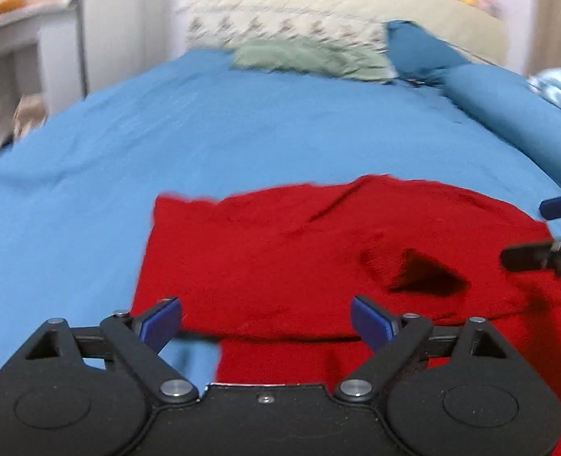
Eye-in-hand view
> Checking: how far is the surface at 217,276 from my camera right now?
Somewhere near 22.1 cm.
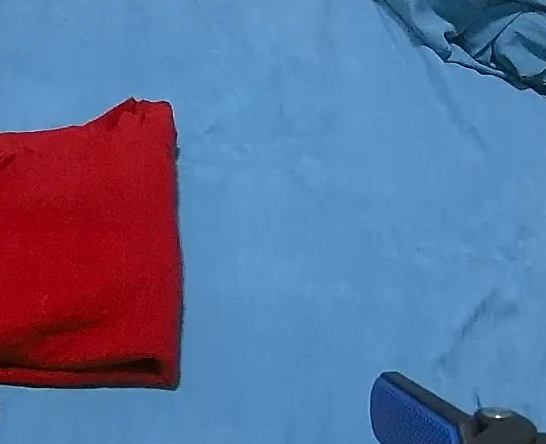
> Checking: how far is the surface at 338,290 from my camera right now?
Somewhere near 43.5 cm.
